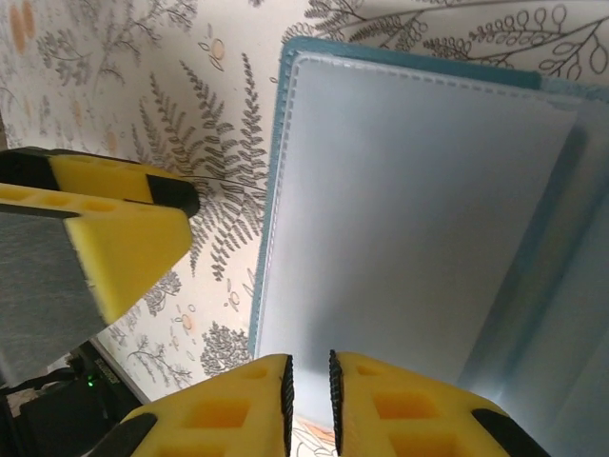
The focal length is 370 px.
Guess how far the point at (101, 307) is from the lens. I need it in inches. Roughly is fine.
From the viewpoint of this photo, the point at (101, 307) is 4 inches away.

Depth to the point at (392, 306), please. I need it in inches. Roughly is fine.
From the viewpoint of this photo, the point at (392, 306) is 4 inches away.

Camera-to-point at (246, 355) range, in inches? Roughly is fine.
Along the camera's viewing axis, the point at (246, 355) is 7 inches out.

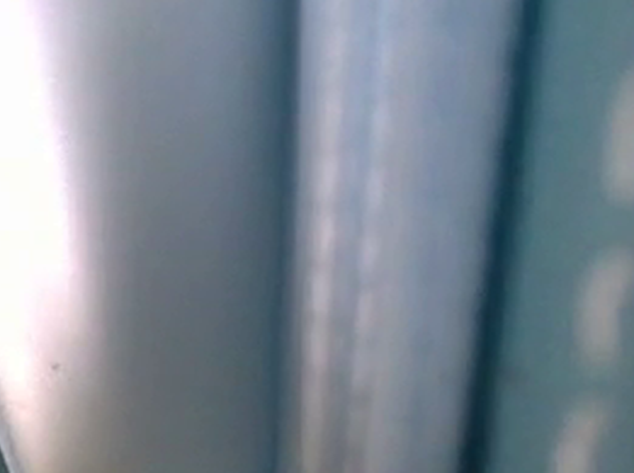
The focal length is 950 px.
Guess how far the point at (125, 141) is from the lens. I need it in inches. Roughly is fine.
From the viewpoint of this photo, the point at (125, 141) is 3 inches away.

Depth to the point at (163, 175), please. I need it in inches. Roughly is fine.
From the viewpoint of this photo, the point at (163, 175) is 3 inches away.

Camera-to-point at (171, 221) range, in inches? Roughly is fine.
Along the camera's viewing axis, the point at (171, 221) is 3 inches out.

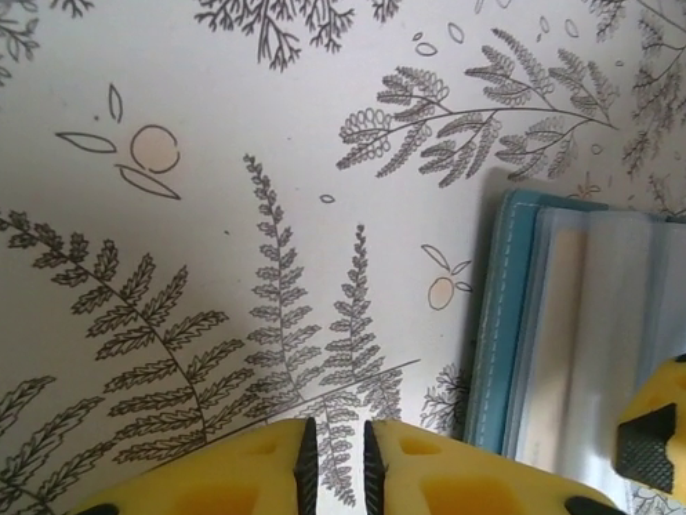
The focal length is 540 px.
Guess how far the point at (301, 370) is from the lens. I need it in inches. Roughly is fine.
From the viewpoint of this photo, the point at (301, 370) is 4 inches away.

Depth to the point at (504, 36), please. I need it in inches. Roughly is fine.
From the viewpoint of this photo, the point at (504, 36) is 5 inches away.

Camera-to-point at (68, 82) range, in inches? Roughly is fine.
Along the camera's viewing axis, the point at (68, 82) is 3 inches out.

